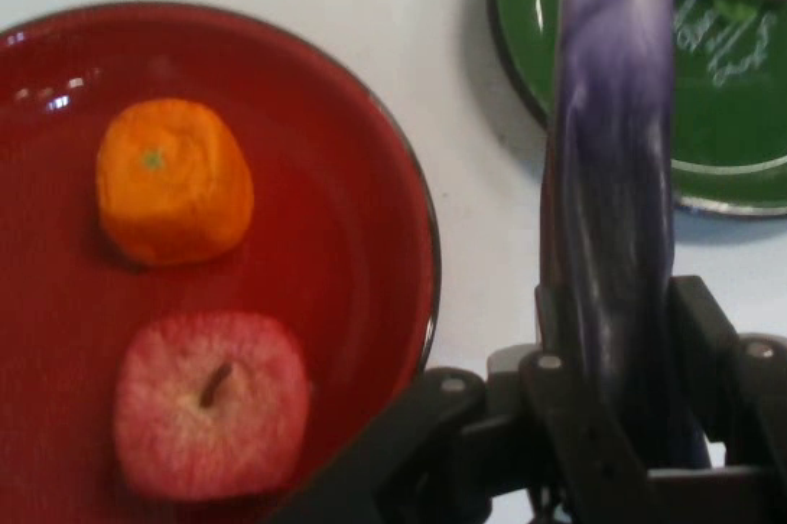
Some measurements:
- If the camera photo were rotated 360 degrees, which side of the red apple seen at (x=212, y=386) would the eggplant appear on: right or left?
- Right
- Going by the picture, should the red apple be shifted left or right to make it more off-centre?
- Left
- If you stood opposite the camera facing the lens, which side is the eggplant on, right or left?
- Left
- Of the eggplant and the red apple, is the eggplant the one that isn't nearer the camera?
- No
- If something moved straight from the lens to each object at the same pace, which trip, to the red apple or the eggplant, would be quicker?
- The eggplant
